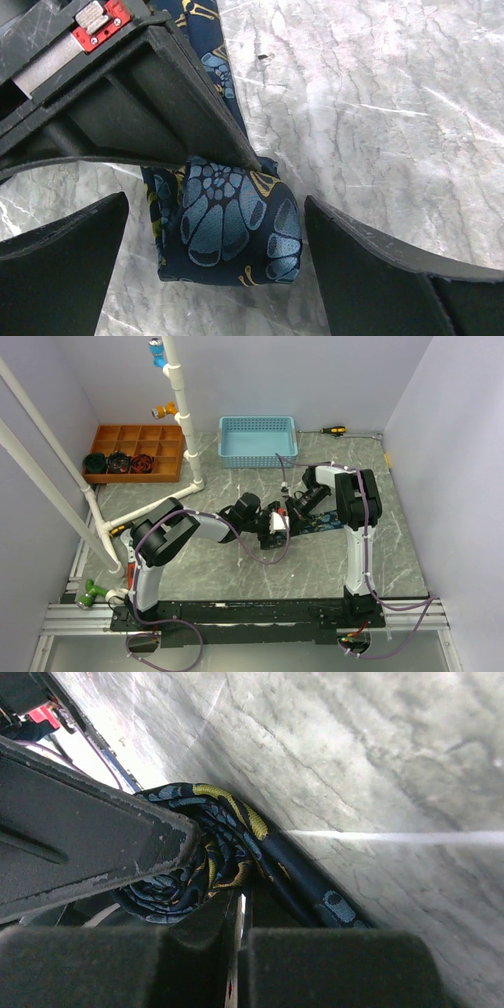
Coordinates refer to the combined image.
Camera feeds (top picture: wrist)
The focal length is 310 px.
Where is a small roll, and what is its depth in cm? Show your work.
Pixel: (233, 221)
Edges: (219, 163), (226, 285)
Span in pixels = sqrt((226 - 219)^2 + (285 - 163)^2) = 122 px
Physical span: about 5.1 cm
Distance = focal length * physical span / span in pixels = 310 * 5.1 / 122 = 13.0 cm
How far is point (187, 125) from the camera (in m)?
0.14
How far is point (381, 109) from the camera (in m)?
0.16
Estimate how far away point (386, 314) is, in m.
0.07
